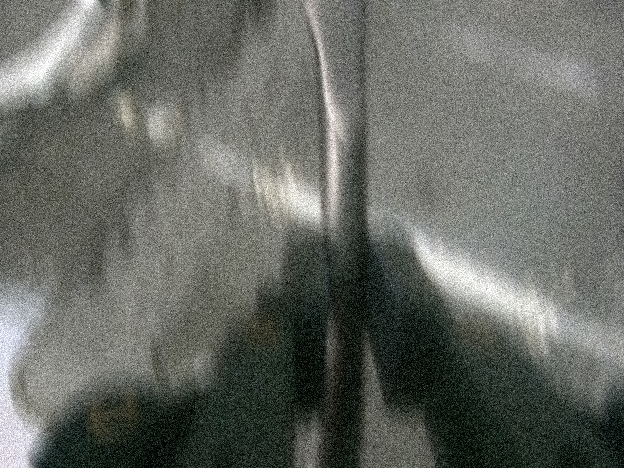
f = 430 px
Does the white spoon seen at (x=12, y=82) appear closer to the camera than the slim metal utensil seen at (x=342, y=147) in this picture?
Nope.
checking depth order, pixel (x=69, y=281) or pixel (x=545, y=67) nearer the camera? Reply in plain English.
The nearer one is pixel (x=69, y=281).
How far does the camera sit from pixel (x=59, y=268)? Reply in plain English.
7.0 inches from the camera.
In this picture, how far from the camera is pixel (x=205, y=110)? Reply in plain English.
Estimated at 5.7 inches.
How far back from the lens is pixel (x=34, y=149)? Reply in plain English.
I'd estimate 5.5 inches.
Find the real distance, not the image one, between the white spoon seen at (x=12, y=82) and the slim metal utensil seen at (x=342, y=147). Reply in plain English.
~8.4 inches
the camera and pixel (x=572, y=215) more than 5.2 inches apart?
Yep.
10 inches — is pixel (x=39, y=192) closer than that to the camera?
Yep.
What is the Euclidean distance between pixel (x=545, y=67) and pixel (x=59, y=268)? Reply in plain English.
It comes to 9.3 inches.
